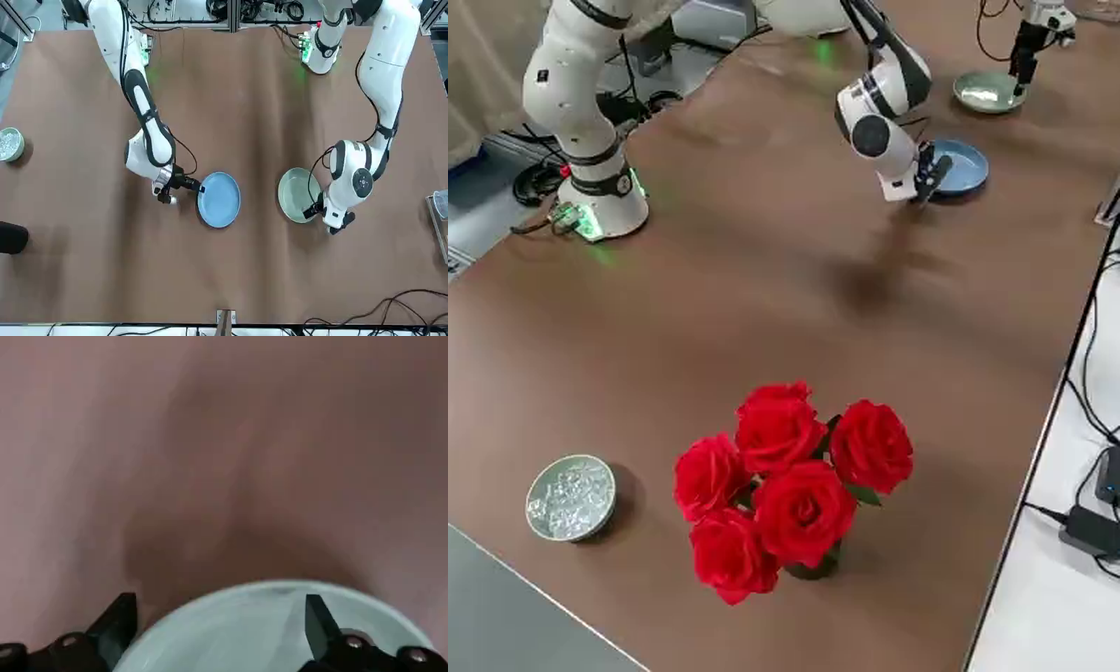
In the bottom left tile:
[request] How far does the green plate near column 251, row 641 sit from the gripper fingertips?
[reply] approx 29mm
